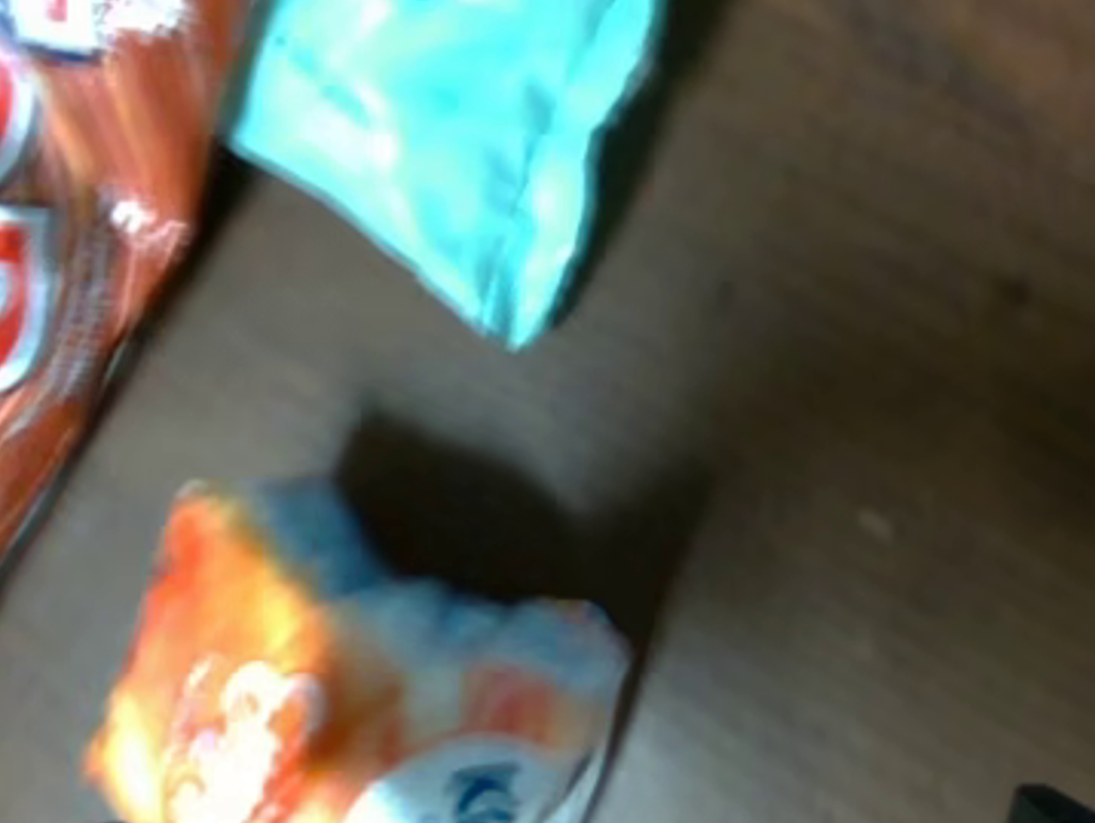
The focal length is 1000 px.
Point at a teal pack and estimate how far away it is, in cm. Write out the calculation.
Position in the image: (429, 99)
Edge pixels: (255, 53), (590, 169)
Span in pixels = sqrt((590 - 255)**2 + (169 - 53)**2) = 355 px
True span ~ 4.5 cm
Depth = focal length * true span / span in pixels = 1000 * 4.5 / 355 = 12.7 cm
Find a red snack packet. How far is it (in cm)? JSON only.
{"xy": [56, 78], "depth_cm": 12.8}
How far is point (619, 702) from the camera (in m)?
0.15
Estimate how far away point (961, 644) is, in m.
0.14
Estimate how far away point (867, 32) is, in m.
0.13
